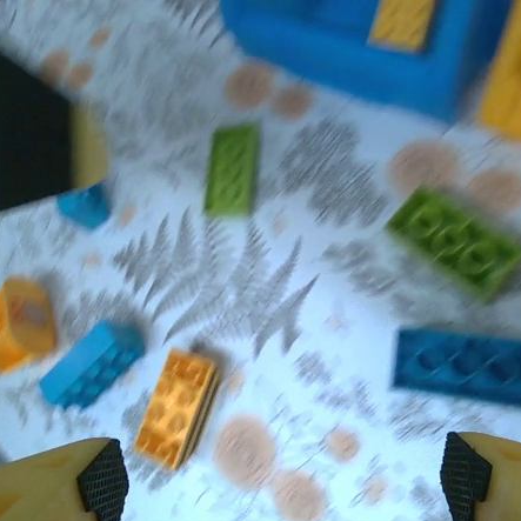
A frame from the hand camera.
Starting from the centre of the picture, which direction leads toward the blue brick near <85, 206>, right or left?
left

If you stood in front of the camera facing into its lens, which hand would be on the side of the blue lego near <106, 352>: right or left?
right

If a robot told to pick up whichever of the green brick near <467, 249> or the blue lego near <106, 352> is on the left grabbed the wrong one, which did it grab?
the green brick

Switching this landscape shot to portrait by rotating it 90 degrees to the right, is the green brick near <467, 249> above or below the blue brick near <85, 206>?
below

